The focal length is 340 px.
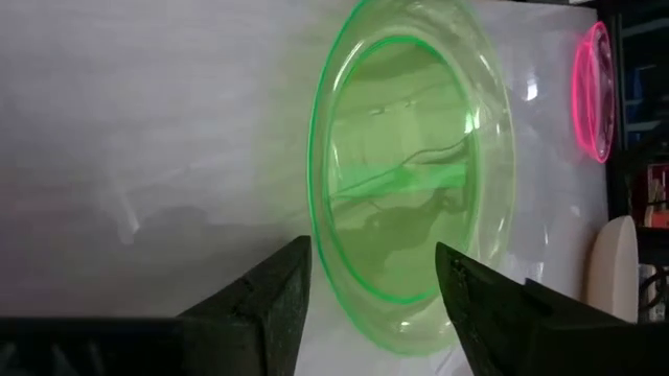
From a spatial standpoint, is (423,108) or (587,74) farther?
(587,74)

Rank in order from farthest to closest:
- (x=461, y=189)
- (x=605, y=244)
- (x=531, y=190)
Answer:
(x=605, y=244) → (x=531, y=190) → (x=461, y=189)

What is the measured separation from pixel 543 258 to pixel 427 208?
8.08 inches

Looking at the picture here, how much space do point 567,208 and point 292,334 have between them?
1.238 feet

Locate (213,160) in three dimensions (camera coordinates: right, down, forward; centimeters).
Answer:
(-3.5, -0.8, 9.7)

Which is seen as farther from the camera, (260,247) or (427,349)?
(427,349)

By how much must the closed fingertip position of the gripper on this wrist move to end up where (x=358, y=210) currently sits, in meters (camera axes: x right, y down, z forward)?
(-0.002, -0.010, 0.027)

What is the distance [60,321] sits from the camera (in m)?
0.036

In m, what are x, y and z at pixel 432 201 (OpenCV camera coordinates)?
(0.049, 0.006, 0.172)

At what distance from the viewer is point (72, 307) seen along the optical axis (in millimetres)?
74

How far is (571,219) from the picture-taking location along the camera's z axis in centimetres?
36.8

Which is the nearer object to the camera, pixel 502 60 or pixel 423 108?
pixel 423 108

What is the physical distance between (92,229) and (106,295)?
0.016 meters

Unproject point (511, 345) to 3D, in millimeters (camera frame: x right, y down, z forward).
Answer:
(34, 30, 66)

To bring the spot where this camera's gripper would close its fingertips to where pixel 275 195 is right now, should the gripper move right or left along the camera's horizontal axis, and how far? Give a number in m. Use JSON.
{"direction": "left", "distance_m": 0.030}

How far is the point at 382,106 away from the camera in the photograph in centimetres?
14.5

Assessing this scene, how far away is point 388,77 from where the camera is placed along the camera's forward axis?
5.83 inches

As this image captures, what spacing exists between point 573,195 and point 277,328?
16.17 inches

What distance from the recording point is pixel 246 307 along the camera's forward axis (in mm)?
62

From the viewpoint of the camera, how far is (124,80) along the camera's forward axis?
0.081m

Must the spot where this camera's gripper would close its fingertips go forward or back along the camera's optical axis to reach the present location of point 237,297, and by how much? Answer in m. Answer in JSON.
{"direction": "back", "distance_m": 0.043}

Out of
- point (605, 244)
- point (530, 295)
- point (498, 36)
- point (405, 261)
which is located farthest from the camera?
point (605, 244)

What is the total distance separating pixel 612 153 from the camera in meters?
0.467

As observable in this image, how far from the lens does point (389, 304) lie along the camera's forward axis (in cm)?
15.0

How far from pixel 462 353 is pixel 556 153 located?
236 millimetres

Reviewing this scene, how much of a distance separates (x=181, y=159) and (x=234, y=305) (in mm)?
47

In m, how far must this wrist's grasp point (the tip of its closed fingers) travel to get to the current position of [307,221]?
0.024
